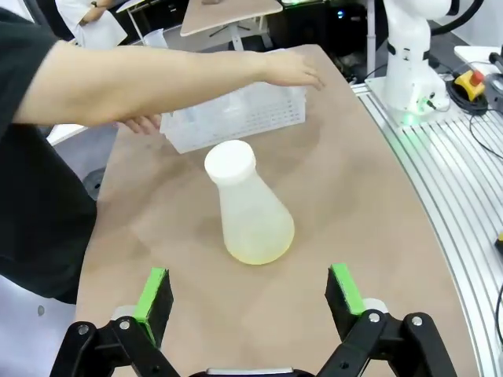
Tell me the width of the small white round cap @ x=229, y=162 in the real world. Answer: Best guess: 50mm.
